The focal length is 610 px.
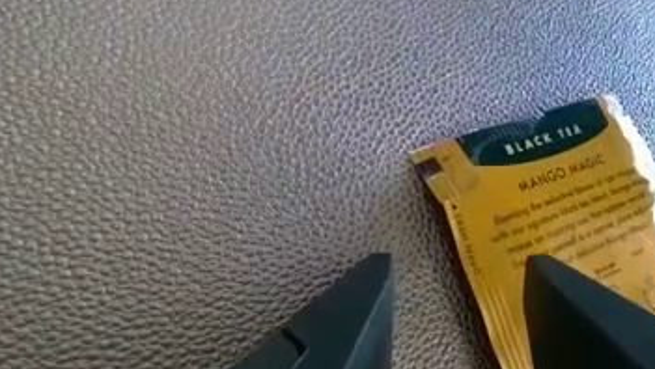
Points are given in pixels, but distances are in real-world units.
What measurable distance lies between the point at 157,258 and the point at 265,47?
0.044 meters

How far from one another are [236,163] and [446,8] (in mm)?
63

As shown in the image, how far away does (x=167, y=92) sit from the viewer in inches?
3.91

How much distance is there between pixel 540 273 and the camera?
9.2 centimetres

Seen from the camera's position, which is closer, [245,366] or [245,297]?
[245,366]

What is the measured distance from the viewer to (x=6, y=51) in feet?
0.314

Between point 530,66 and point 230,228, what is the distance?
83 mm

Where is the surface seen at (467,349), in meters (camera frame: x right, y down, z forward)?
(0.027, 0.031, 0.113)

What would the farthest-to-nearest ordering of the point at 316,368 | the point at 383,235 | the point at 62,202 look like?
the point at 383,235, the point at 62,202, the point at 316,368

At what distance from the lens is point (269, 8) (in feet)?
0.378

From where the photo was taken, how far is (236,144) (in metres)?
0.103

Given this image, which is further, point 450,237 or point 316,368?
point 450,237

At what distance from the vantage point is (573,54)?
0.472ft

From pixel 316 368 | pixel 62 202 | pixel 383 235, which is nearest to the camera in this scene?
pixel 316 368

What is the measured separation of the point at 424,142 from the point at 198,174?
0.046 m

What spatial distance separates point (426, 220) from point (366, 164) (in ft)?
0.053

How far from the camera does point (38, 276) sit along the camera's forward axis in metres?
0.085

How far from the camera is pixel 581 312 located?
0.249 feet

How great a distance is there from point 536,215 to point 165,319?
0.238 feet

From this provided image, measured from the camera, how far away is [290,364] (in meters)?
0.067

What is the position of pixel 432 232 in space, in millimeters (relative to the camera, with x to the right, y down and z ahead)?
(21, 9, 116)

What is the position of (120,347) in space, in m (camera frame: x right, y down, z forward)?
(-0.028, 0.022, 0.087)

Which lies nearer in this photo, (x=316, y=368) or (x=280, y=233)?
(x=316, y=368)
